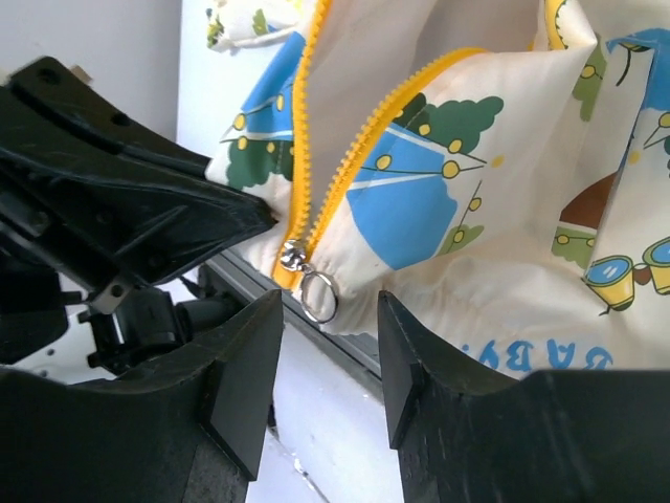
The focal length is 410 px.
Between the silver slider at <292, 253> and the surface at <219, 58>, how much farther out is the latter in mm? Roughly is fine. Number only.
339
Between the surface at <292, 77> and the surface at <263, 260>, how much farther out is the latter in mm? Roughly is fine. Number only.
35
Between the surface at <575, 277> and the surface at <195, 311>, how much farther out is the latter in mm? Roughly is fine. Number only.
283
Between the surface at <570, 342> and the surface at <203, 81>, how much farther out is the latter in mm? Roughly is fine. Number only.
382
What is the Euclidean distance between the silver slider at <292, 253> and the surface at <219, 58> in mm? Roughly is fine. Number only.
433
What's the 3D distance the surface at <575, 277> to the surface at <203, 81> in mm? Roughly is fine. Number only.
520
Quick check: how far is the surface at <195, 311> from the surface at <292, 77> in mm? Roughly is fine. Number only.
373
